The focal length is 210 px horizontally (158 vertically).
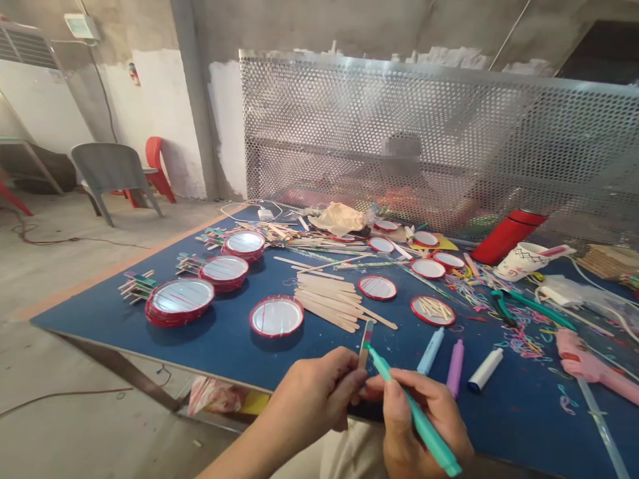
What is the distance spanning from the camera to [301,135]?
5.629 m

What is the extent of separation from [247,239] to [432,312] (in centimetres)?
37.7

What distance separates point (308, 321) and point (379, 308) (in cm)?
12.7

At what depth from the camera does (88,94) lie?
5.731 feet

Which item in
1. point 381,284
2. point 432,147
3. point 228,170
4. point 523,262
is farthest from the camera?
point 432,147

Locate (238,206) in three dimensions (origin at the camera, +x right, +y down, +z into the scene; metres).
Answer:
(-0.277, -0.150, 0.716)

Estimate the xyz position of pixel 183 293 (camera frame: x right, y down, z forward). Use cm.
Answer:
(-18.8, 9.8, 29.0)

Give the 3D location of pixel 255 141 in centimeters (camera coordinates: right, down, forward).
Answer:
(-18.5, -37.4, 60.1)

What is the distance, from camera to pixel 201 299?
11.24 inches

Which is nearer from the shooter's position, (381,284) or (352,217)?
(381,284)

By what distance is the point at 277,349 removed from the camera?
0.275m

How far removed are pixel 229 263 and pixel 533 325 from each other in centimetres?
55.9

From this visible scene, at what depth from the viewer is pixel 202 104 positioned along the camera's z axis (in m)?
1.880

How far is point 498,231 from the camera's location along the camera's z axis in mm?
530

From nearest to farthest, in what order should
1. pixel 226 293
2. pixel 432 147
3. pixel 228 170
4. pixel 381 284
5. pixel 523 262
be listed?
1. pixel 226 293
2. pixel 381 284
3. pixel 523 262
4. pixel 228 170
5. pixel 432 147

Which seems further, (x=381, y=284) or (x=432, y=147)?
(x=432, y=147)

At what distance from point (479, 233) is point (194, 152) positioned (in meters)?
2.549

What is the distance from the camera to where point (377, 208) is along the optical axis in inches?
26.49

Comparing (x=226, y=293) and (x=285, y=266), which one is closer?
(x=226, y=293)

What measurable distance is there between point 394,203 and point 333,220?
241 mm

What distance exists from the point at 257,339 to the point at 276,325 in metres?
0.040

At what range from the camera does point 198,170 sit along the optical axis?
2301mm

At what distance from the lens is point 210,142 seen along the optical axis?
2.121 metres
